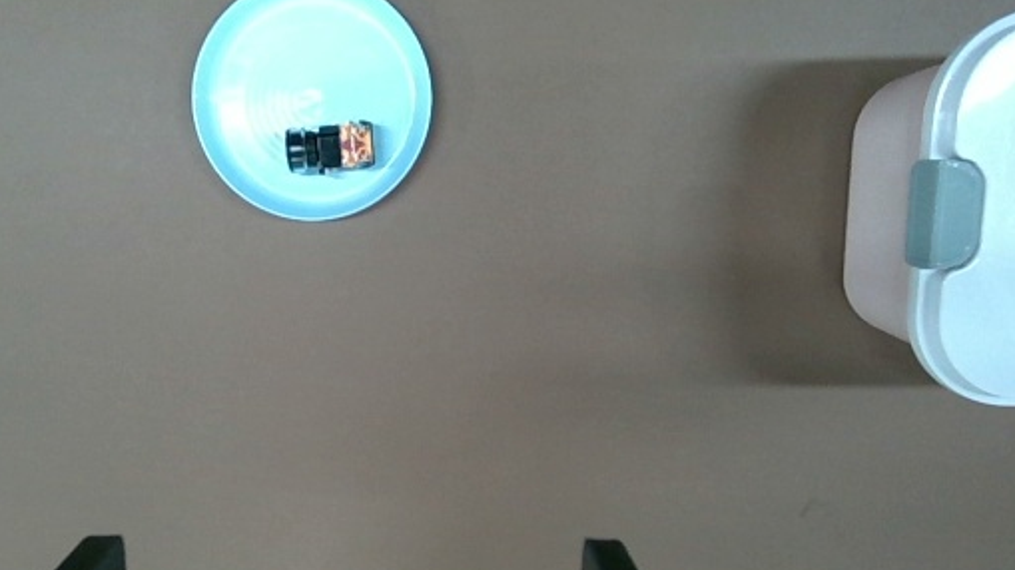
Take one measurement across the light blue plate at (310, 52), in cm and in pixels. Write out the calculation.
Physical size ≈ 18.4 cm
Opposite edges: (192, 97), (431, 97)
Apparent size = 431 - 192 = 239 px
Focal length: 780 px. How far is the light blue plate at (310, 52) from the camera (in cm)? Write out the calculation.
Depth = focal length * physical size / apparent size = 780 * 18.4 / 239 = 60.1 cm
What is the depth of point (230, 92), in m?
0.60
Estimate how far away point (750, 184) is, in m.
0.61
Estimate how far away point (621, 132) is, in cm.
60.6
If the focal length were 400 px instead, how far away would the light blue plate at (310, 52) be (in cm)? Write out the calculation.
Depth = focal length * physical size / apparent size = 400 * 18.4 / 239 = 30.8 cm
